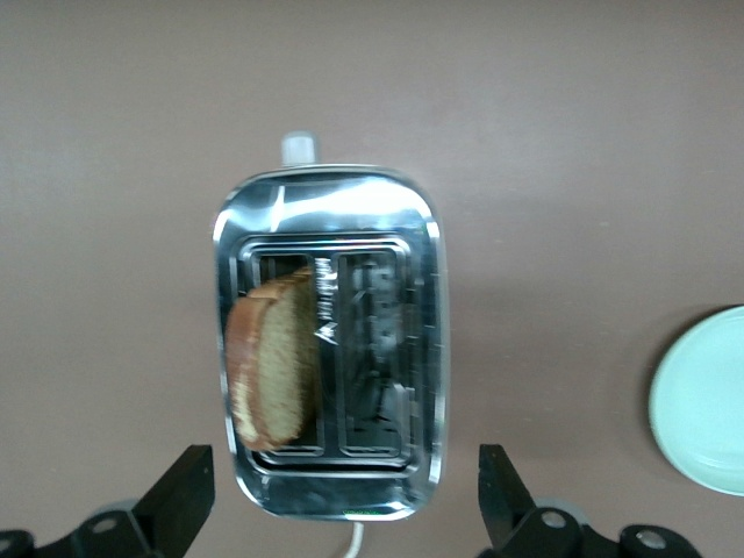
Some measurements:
For alignment with the toaster seen at (328, 499), what lateral step should the arm take? A rough figure will do.
Answer: 0.02 metres left
What distance along the pointing axis separates the jaws from the toaster seen at (328, 499)? A rough figure will do.
Answer: About 0.14 metres
